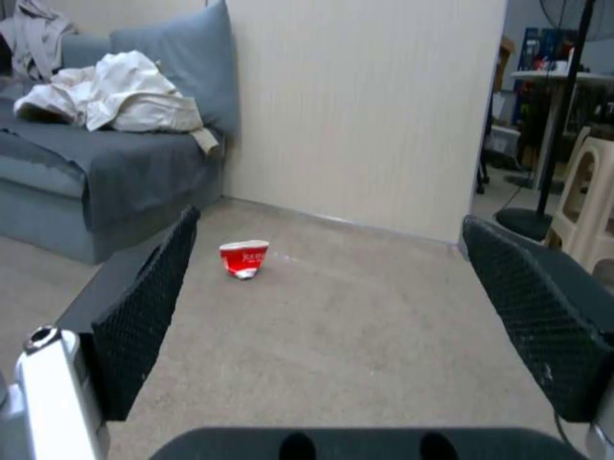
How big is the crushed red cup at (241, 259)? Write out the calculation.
True span ≈ 13.4 cm
Opposite edges: (223, 262), (264, 257)
Span in pixels = √((264 − 223)² + (262 − 257)²) = 41 px
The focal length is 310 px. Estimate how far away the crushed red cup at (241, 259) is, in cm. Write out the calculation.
Distance = focal length × true span / span in pixels = 310 × 13.4 / 41 = 101.3 cm
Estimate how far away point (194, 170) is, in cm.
131.8
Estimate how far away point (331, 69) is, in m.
1.378
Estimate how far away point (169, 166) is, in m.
1.178
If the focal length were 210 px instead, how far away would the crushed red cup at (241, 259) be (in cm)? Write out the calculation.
Distance = focal length × true span / span in pixels = 210 × 13.4 / 41 = 68.6 cm
